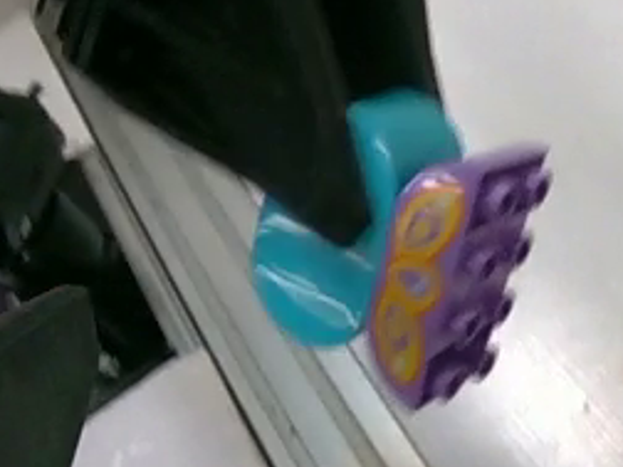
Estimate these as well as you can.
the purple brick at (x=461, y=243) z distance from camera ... 20.8 cm
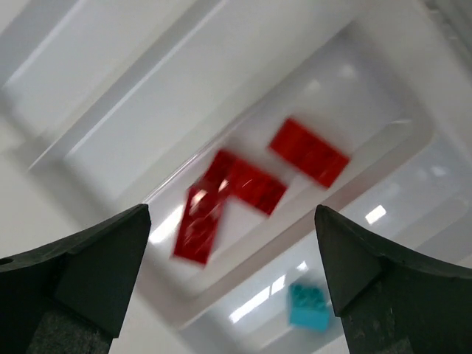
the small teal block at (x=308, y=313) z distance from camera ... 24.0 cm
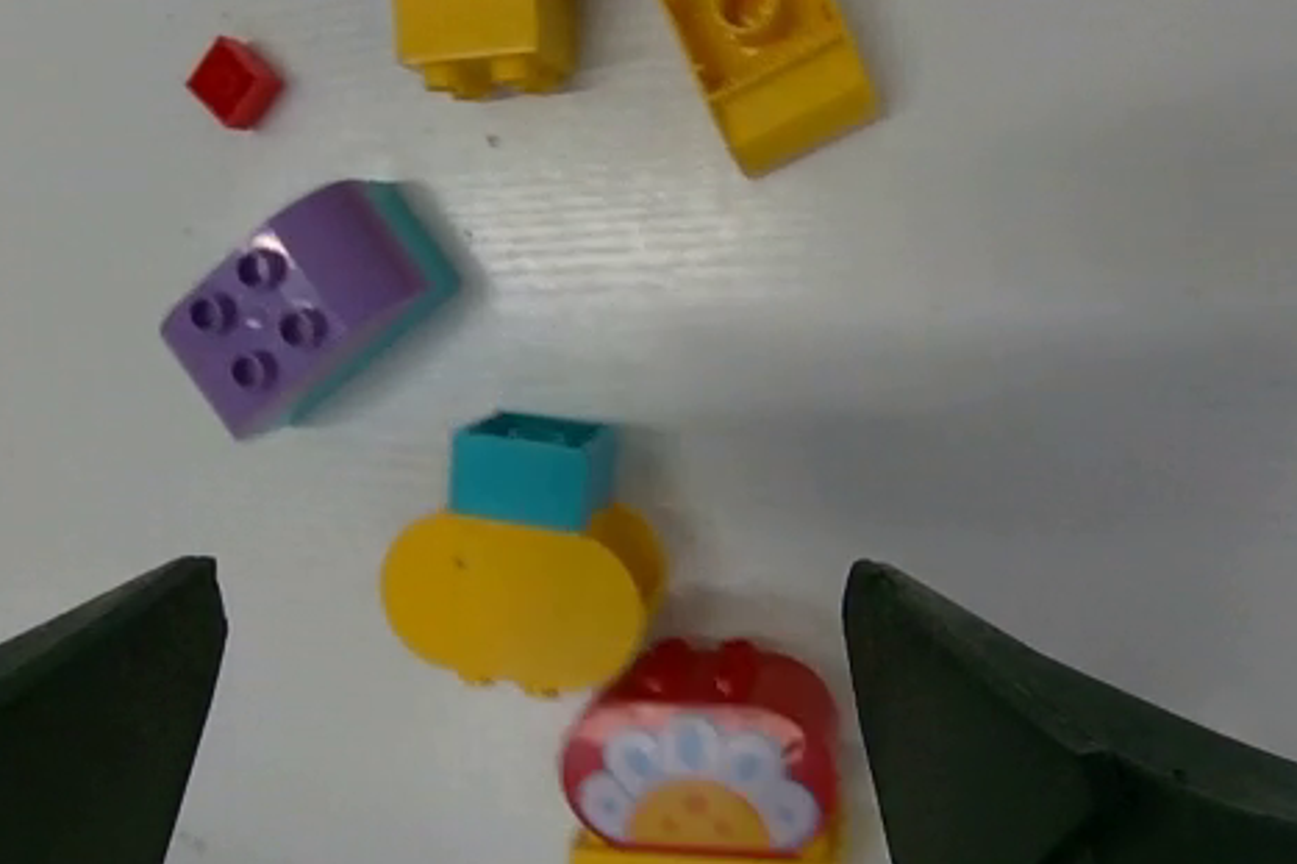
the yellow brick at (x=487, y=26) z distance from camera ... 22.5 cm
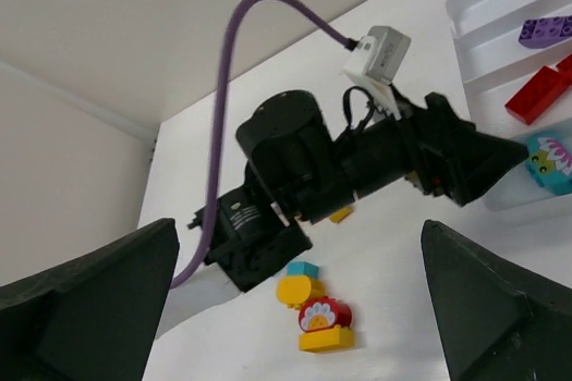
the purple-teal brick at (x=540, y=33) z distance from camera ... 50.9 cm
